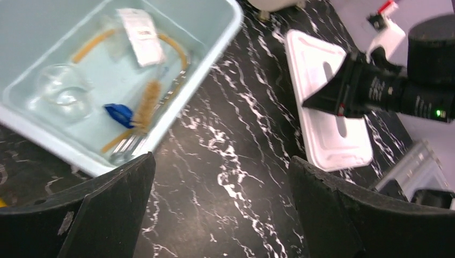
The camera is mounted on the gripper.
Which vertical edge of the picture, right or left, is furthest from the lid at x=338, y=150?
Left

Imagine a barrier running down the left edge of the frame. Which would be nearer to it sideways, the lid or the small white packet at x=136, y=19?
The small white packet

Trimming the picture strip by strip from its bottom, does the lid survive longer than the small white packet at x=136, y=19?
No

